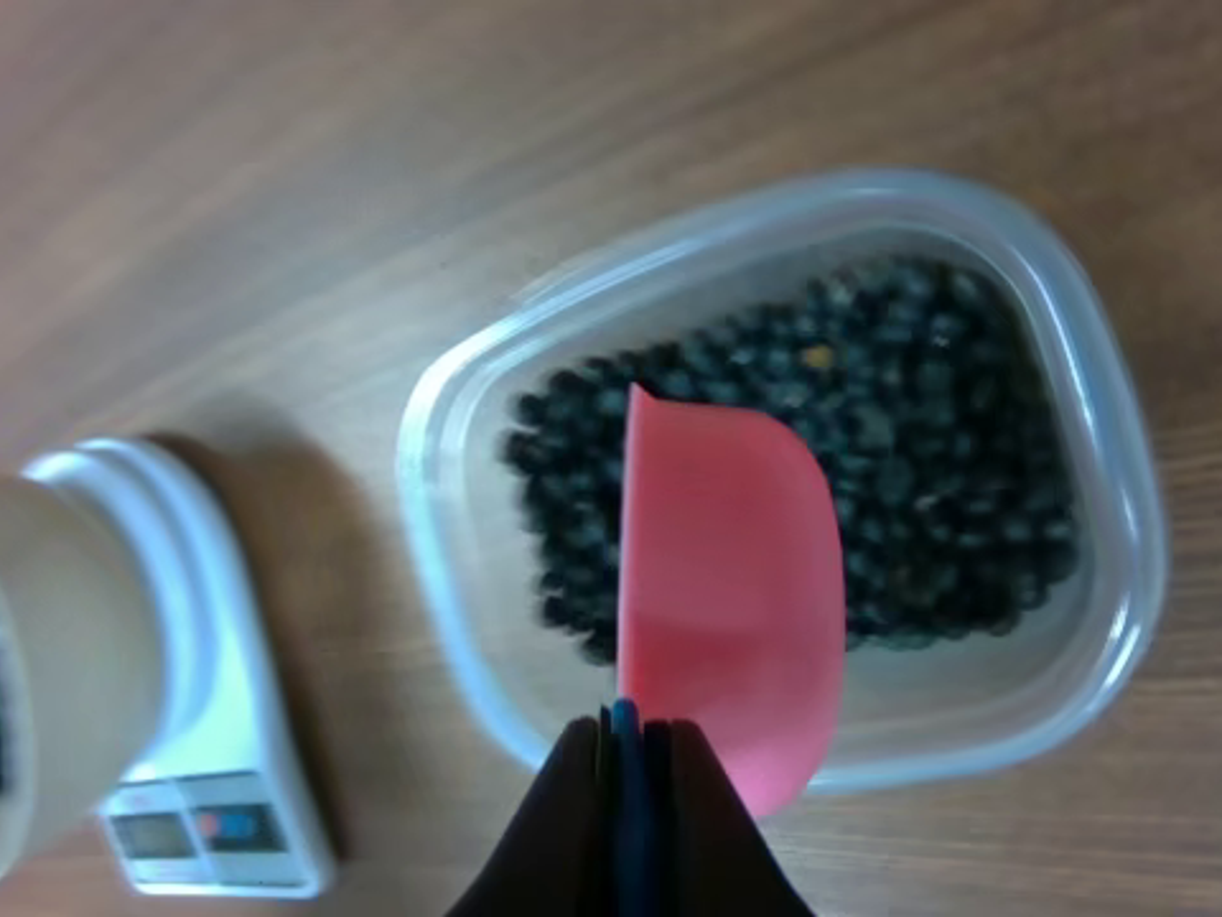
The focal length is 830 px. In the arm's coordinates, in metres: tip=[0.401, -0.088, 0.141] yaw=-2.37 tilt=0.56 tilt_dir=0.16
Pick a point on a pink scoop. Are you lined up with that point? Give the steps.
Pink scoop: pixel (731, 546)
Where the gripper would land: (716, 683)
Gap right in the image ≈ -0.002 m
Gap up in the image ≈ 0.017 m
Image right, in the arm's axes = (cos(yaw), sin(yaw)) = (cos(-2.37), sin(-2.37)) = (-0.717, -0.697)
Image up, in the arm's axes = (-sin(yaw), cos(yaw)) = (0.697, -0.717)
Move = gap right · image right + gap up · image up = -0.002 · (-0.717, -0.697) + 0.017 · (0.697, -0.717) = (0.013, -0.011) m
Goal = tip + move = (0.401, -0.088) + (0.013, -0.011) = (0.414, -0.099) m
Length of the move = √(0.013² + (-0.011)²) = 0.017 m
Lined up (within 0.02 m)? 0.017 < 0.02, so yes
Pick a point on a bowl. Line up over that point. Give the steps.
Bowl: pixel (945, 722)
Where the gripper would land: (716, 683)
Gap right in the image ≈ 0.025 m
Gap up in the image ≈ -0.026 m
Image right, in the arm's axes = (cos(yaw), sin(yaw)) = (cos(-2.37), sin(-2.37)) = (-0.717, -0.697)
Image up, in the arm's axes = (-sin(yaw), cos(yaw)) = (0.697, -0.717)
Move = gap right · image right + gap up · image up = 0.025 · (-0.717, -0.697) + (-0.026) · (0.697, -0.717) = (-0.036, 0.001) m
Goal = tip + move = (0.401, -0.088) + (-0.036, 0.001) = (0.365, -0.087) m
Length of the move = √((-0.036)² + 0.001²) = 0.036 m
Lined up to begin with (within 0.02 m)? 0.036 ≥ 0.02, so no
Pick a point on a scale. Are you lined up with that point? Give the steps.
Scale: pixel (212, 824)
Where the gripper would land: (716, 683)
Gap right in the image ≈ -0.291 m
Gap up in the image ≈ -0.167 m
Image right, in the arm's axes = (cos(yaw), sin(yaw)) = (cos(-2.37), sin(-2.37)) = (-0.717, -0.697)
Image up, in the arm's axes = (-sin(yaw), cos(yaw)) = (0.697, -0.717)
Move = gap right · image right + gap up · image up = -0.291 · (-0.717, -0.697) + (-0.167) · (0.697, -0.717) = (0.092, 0.323) m
Goal = tip + move = (0.401, -0.088) + (0.092, 0.323) = (0.493, 0.235) m
Length of the move = √(0.092² + 0.323²) = 0.336 m
Lined up (within 0.02 m)? 0.336 ≥ 0.02, so no
